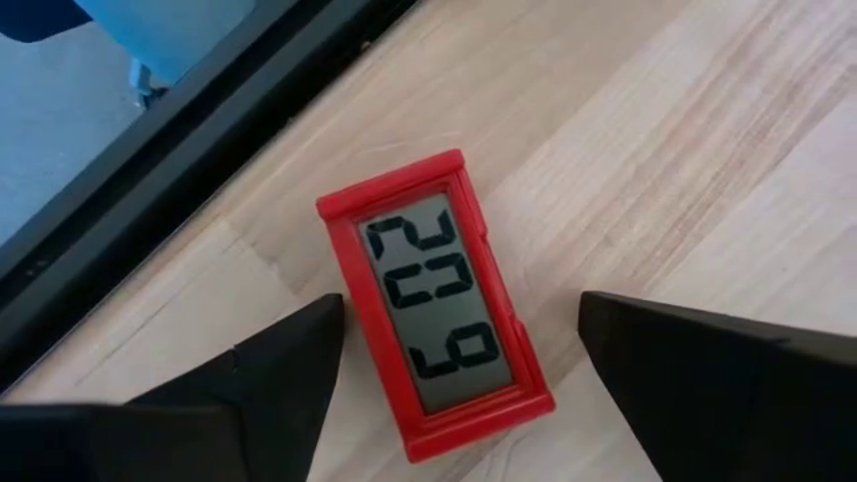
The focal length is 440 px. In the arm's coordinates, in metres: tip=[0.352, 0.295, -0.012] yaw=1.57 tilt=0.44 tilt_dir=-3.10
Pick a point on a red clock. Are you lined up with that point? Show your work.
Red clock: pixel (435, 301)
Where the gripper would land: (468, 313)
Error right in the image ≈ -0.008 m
Error up in the image ≈ 0.004 m
Image right, in the arm's axes = (cos(yaw), sin(yaw)) = (cos(1.57), sin(1.57)) = (0.001, 1.000)
Image up, in the arm's axes = (-sin(yaw), cos(yaw)) = (-1.000, 0.001)
Move = error right × image right + error up × image up = -0.008 × (0.001, 1.000) + 0.004 × (-1.000, 0.001) = (-0.004, -0.008) m
New position = tip + move = (0.352, 0.295) + (-0.004, -0.008) = (0.348, 0.287) m
Length of the move = √((-0.004)² + (-0.008)²) = 0.009 m
Lined up (within 0.02 m)? 0.009 < 0.02, so yes
